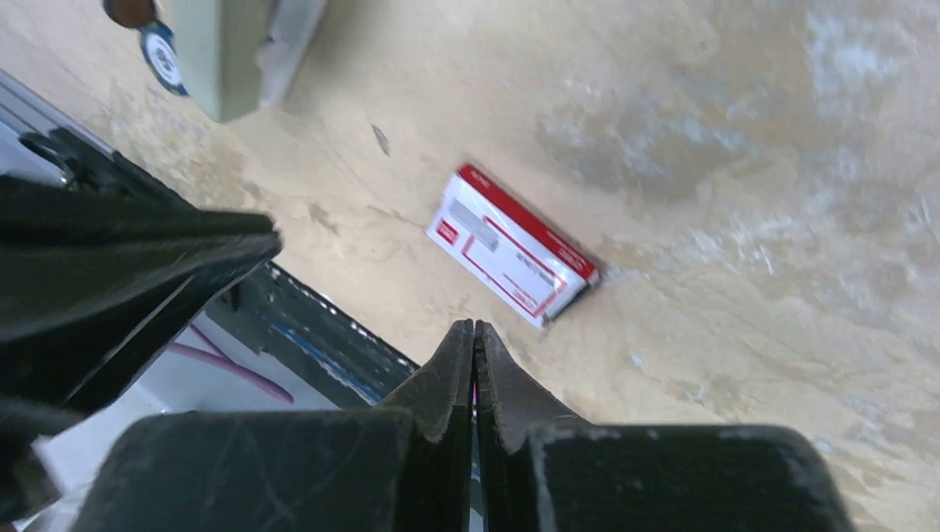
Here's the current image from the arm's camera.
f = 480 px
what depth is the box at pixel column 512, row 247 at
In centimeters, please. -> 19.5 cm
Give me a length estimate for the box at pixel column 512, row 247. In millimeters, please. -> 69 mm
